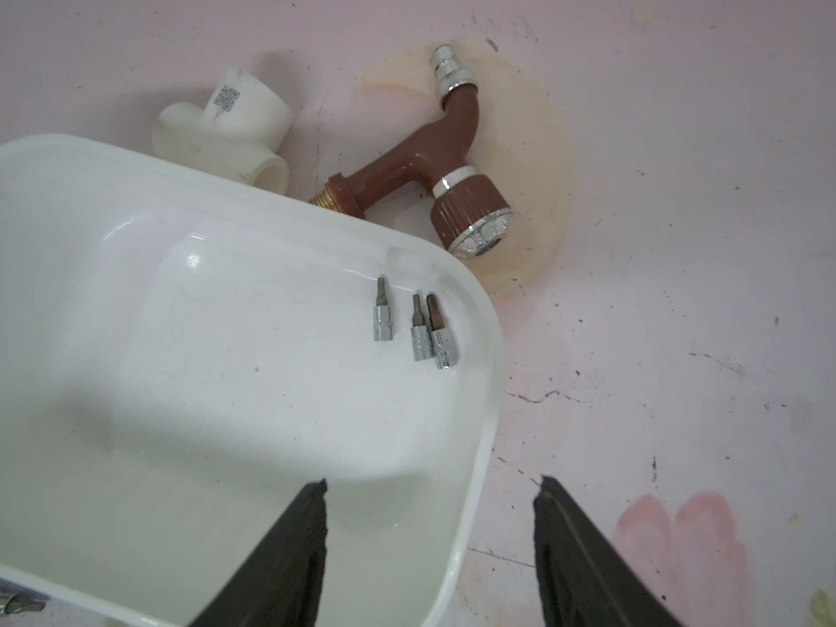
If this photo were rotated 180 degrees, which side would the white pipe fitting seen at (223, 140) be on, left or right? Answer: Right
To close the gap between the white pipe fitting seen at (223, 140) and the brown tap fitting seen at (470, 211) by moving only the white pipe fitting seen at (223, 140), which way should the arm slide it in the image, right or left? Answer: Right
